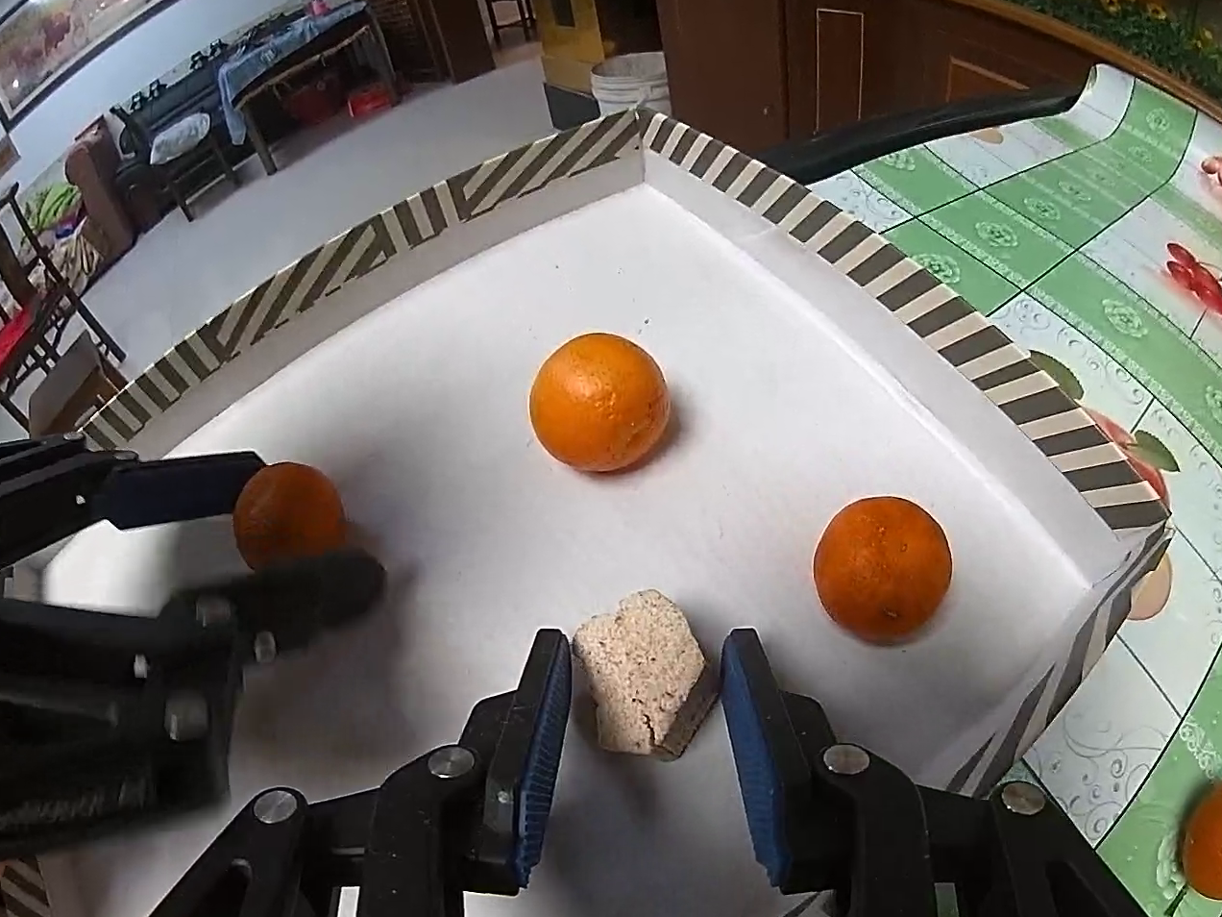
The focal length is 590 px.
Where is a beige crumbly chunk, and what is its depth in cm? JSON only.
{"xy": [644, 694], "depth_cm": 10.8}
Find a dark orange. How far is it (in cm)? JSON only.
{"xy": [288, 514], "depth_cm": 12.9}
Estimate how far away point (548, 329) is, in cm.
18.3
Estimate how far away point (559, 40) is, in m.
1.617
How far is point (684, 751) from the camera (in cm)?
11.8
